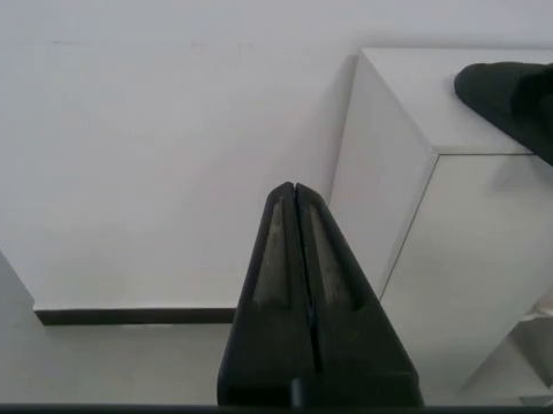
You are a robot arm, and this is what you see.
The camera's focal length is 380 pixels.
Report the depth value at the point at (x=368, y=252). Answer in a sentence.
The z-distance from the camera to the point at (x=368, y=252) is 57 cm.

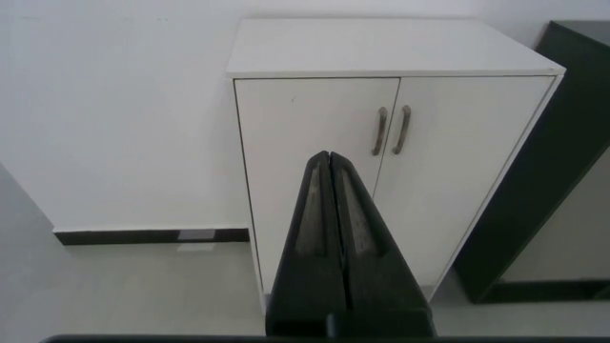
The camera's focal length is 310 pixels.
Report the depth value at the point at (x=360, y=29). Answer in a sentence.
The z-distance from the camera to the point at (x=360, y=29) is 66 cm.

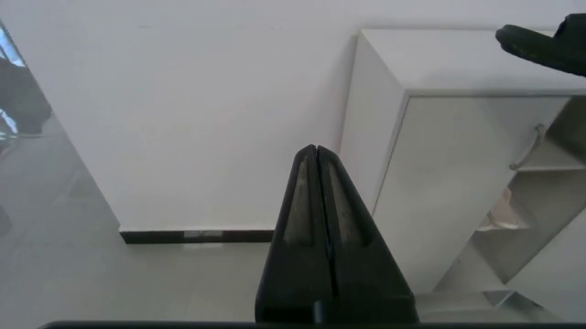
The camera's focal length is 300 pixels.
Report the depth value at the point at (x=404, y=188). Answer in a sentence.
The z-distance from the camera to the point at (x=404, y=188) is 58 cm.

